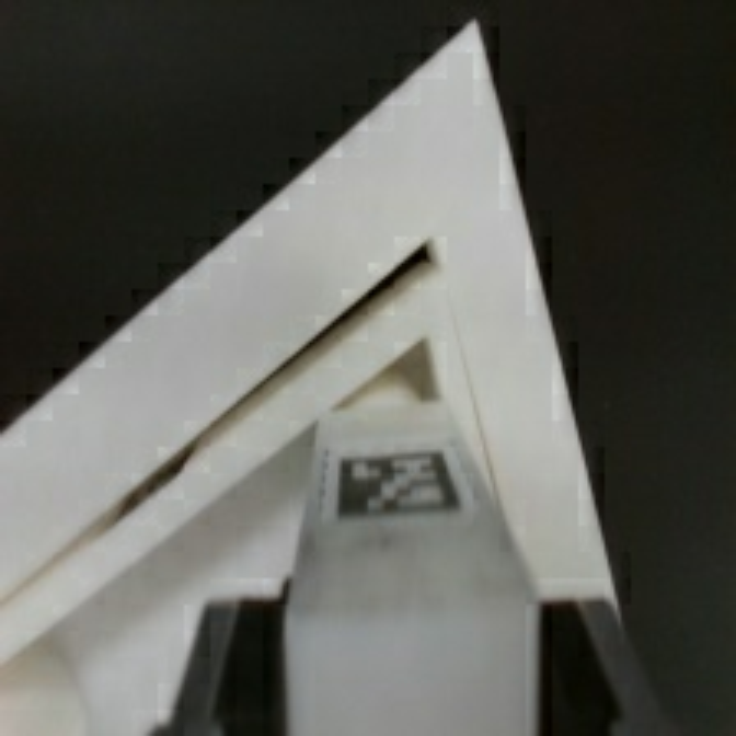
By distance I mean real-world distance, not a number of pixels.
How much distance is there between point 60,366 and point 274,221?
0.076 meters

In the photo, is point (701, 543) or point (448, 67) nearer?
point (448, 67)

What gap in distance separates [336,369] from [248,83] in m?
0.055

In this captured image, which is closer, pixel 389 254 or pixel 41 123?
pixel 389 254

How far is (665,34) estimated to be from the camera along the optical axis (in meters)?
0.144

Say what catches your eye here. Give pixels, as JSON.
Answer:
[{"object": "leg", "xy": [395, 527]}]

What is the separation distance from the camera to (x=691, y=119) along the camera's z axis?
0.480 feet

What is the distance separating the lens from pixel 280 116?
0.474 feet

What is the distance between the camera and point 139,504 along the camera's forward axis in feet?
0.417

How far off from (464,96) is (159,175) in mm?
85

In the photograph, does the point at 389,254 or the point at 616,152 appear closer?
the point at 389,254

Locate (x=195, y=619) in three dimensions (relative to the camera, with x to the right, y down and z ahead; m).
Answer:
(-0.053, 0.043, 0.156)

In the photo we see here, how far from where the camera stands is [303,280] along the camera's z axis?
12.1 cm

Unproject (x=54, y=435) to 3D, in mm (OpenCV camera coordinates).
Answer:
(-76, 10, 125)

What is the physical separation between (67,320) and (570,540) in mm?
141

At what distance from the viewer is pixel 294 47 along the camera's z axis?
0.143 metres

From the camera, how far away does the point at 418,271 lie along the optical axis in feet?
0.409

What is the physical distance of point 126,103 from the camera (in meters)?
0.143
